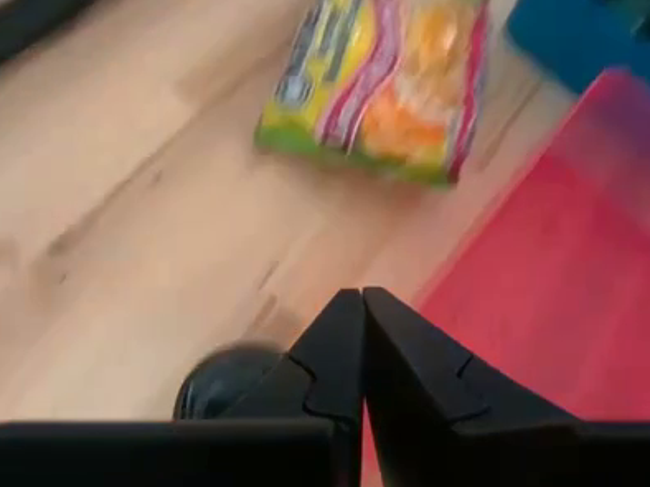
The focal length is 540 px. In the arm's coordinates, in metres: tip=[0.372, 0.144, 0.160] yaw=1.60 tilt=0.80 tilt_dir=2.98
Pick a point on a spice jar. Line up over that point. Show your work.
Spice jar: pixel (228, 385)
Spot straight below the gripper: (275, 404)
Offset right in the picture ~ -0.025 m
Offset up in the picture ~ -0.006 m (measured in the arm's xy plane; from this camera angle, the point appears above the landing spot)
Picture right, in the arm's axes = (cos(yaw), sin(yaw)) = (cos(1.60), sin(1.60)) = (-0.029, 1.000)
Picture up, in the arm's axes = (-sin(yaw), cos(yaw)) = (-1.000, -0.029)
Move = offset right * picture right + offset up * picture up = -0.025 * (-0.029, 1.000) + (-0.006) * (-1.000, -0.029) = (0.007, -0.025) m
New position = tip + move = (0.372, 0.144) + (0.007, -0.025) = (0.379, 0.119) m
Distance to move = sqrt(0.007**2 + (-0.025)**2) = 0.026 m
Already lined up (within 0.02 m)? 0.026 >= 0.02, so no
